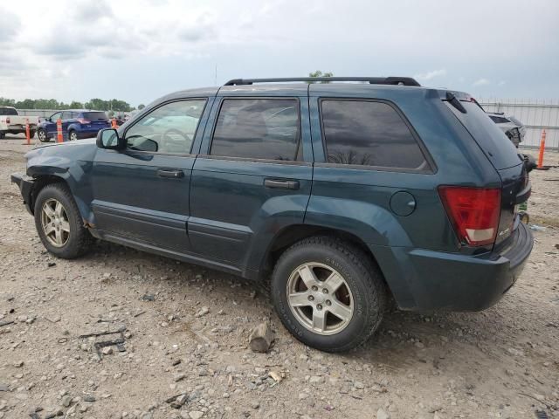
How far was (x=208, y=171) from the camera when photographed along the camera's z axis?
11.1 feet

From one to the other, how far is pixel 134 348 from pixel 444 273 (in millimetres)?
2072

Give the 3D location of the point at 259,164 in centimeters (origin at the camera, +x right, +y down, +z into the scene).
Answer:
(-14, -32, 316)

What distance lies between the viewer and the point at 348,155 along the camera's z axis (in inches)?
113

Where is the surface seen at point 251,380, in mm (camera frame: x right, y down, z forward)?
(-174, 1048, 2764)

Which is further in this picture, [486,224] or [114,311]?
[114,311]

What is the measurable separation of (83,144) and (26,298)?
1.50m

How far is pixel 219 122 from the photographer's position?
3.50 meters

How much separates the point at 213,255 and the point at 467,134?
6.54 feet

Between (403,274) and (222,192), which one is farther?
(222,192)

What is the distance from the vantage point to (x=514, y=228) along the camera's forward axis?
9.78 ft

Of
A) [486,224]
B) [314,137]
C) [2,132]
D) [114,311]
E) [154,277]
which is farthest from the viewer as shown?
[2,132]

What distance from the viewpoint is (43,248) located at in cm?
494

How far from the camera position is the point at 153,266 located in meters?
4.48

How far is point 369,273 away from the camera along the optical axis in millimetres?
2818

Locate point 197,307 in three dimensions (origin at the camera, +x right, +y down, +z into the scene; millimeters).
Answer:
(-666, 801, 3674)

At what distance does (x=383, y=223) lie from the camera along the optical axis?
2666mm

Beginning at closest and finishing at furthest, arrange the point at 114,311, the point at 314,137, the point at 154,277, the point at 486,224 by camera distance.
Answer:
1. the point at 486,224
2. the point at 314,137
3. the point at 114,311
4. the point at 154,277

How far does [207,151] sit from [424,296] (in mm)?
1889

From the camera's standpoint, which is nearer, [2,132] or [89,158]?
[89,158]

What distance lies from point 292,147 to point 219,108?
0.78 metres

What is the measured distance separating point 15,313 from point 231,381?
191 cm

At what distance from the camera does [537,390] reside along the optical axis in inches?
107
